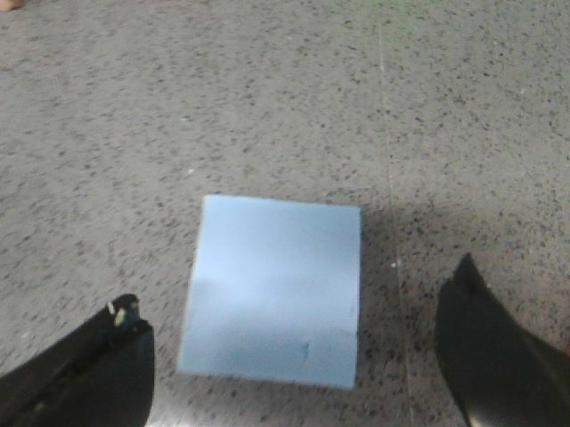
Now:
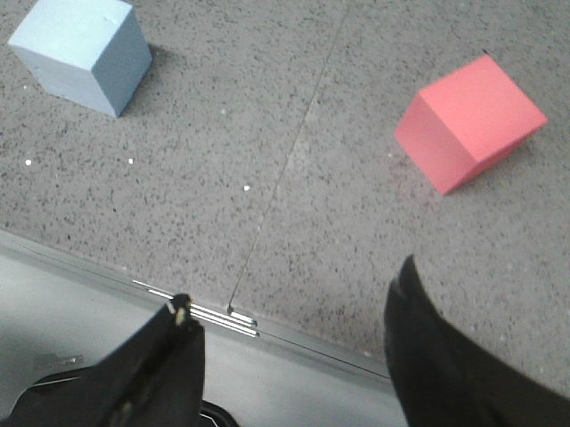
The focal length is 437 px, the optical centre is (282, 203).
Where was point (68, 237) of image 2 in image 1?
out of view
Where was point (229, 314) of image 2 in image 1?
out of view
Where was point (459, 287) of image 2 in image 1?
out of view
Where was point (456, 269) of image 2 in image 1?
out of view
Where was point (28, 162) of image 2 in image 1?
out of view
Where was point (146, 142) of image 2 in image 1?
out of view
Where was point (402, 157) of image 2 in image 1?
out of view
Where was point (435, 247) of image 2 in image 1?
out of view
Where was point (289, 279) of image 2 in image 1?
out of view
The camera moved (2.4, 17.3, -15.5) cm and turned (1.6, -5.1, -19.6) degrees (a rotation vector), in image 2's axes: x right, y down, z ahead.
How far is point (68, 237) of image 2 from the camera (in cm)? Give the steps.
Match in image 1: out of view, so can't triangulate
Depth by eye ≈ 30.6 cm
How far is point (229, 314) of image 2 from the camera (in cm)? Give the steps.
Match in image 1: out of view, so can't triangulate
Depth by eye ≈ 30.1 cm
